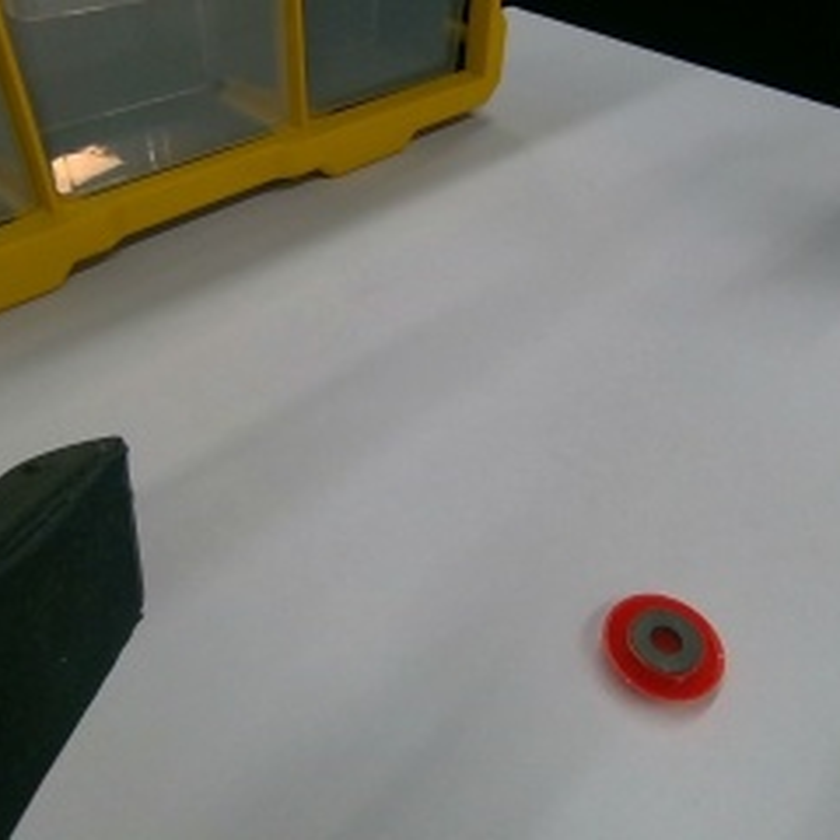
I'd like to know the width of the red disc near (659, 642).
29 mm
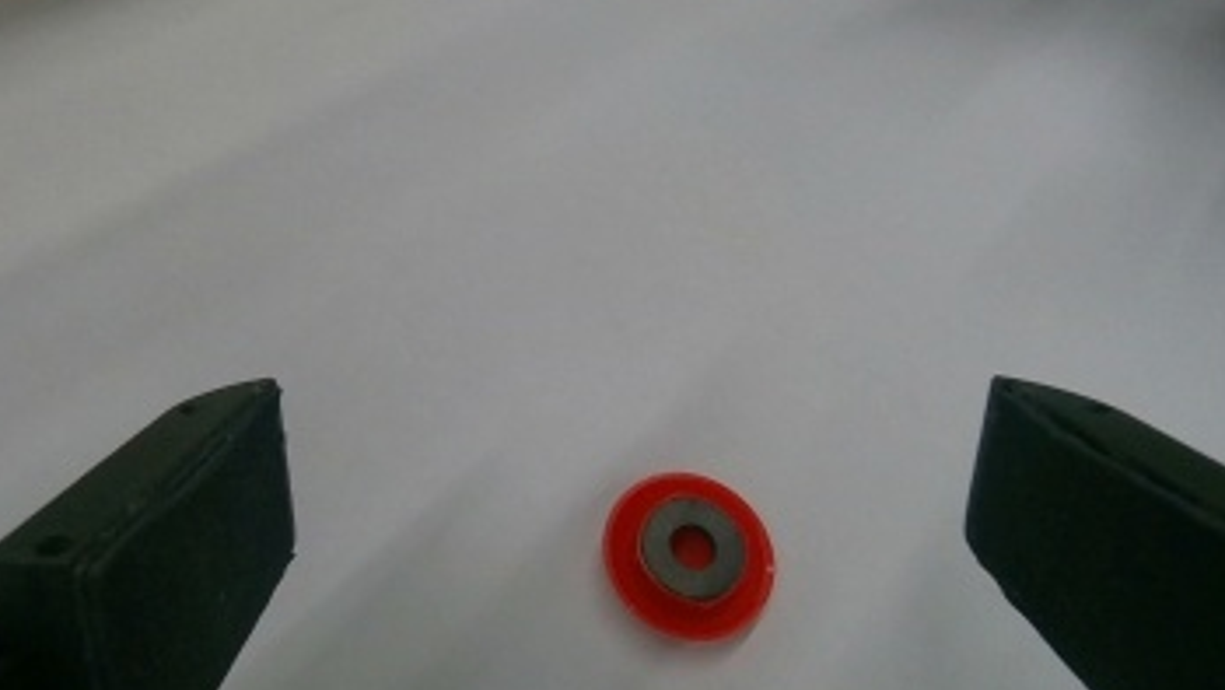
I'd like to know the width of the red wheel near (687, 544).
29 mm
